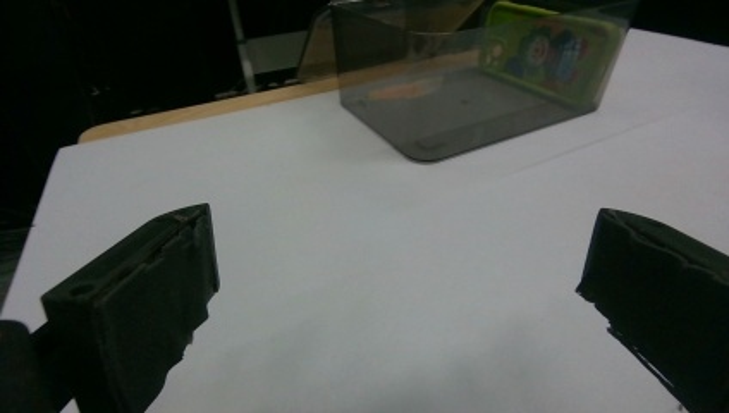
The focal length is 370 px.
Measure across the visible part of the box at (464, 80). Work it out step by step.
Physical span ≈ 25.4 cm
Endpoints: (339, 80), (607, 80)
Span in the image = 607 - 339 = 268 px
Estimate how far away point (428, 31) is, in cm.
43.5
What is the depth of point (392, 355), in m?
0.172
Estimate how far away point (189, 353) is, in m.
0.177
